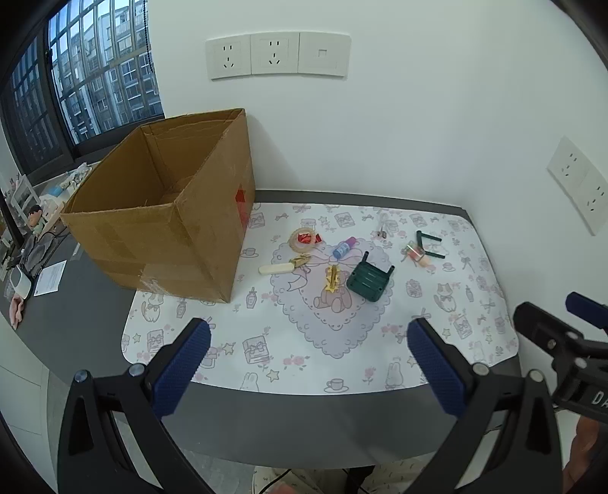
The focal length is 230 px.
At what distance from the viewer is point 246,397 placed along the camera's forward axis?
11.37 inches

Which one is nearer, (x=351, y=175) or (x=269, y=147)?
(x=269, y=147)

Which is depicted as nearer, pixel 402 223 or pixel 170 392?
pixel 170 392

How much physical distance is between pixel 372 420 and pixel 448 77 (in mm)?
619

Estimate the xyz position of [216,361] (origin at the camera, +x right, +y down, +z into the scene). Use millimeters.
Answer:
(-147, 175, 317)

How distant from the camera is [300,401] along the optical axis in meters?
0.29

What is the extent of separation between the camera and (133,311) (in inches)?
13.79

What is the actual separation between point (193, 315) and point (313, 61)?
1.628ft

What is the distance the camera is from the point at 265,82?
34.5 centimetres

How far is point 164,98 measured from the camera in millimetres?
343

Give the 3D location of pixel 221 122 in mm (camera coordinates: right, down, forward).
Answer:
(-178, -261, 394)

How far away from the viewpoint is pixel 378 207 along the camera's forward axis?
21.25 inches

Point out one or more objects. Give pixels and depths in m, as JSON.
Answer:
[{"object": "grey worktop", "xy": [304, 426], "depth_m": 0.267}, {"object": "patterned mat", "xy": [342, 365], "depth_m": 0.326}]

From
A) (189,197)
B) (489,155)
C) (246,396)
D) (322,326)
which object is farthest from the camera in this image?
(489,155)

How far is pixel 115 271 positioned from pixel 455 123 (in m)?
0.74

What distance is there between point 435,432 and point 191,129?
732 millimetres

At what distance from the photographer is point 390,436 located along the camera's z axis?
25.3 centimetres

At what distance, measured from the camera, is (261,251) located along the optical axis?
0.45 meters
